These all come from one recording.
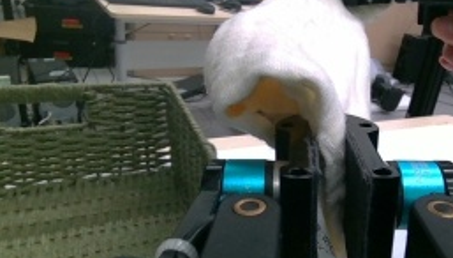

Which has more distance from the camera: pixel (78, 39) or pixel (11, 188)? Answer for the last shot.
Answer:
From the camera's viewpoint, the farther of pixel (11, 188) and pixel (78, 39) is pixel (78, 39).
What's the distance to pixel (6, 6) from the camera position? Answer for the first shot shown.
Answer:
The estimated depth of pixel (6, 6) from the camera is 265.2 centimeters.
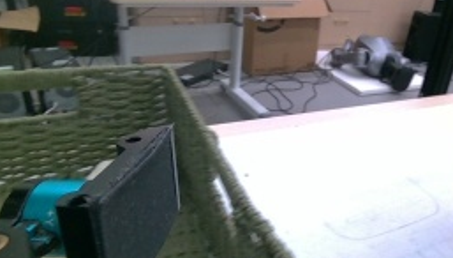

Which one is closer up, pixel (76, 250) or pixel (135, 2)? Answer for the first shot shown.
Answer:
Pixel (76, 250) and pixel (135, 2) differ in depth, and the closer of them is pixel (76, 250).
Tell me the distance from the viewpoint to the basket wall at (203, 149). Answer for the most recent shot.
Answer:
The basket wall at (203, 149) appears at a camera distance of 29.4 centimeters.
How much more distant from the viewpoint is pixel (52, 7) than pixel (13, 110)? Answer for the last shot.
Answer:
The depth of pixel (52, 7) exceeds that of pixel (13, 110) by 114.0 centimeters.
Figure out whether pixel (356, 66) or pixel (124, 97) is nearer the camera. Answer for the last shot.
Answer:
Between pixel (124, 97) and pixel (356, 66), the lens is nearest to pixel (124, 97).
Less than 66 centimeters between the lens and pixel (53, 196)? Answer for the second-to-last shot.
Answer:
yep
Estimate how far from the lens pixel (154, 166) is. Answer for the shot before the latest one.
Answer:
Measured from the camera, pixel (154, 166) is 48.4 centimeters away.
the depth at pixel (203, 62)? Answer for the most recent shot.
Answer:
Pixel (203, 62) lies at roughly 267.1 centimeters from the camera.
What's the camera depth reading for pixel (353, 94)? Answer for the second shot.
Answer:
Seen from the camera, pixel (353, 94) lies at a depth of 243.0 centimeters.
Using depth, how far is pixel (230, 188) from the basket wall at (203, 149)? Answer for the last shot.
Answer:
Taking depth into account, pixel (230, 188) and the basket wall at (203, 149) are 6.8 centimeters apart.
